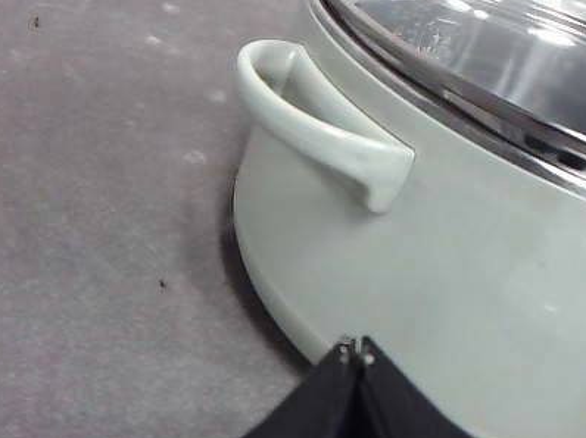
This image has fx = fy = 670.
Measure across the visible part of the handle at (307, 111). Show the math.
True size ≈ 7.0 cm
Edge pixels: (241, 49), (395, 194)
Size in pixels = √((395 - 241)² + (194 - 49)²) = 212 px
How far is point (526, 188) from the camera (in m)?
0.189
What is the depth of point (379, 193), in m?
0.206
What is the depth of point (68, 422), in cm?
22.9
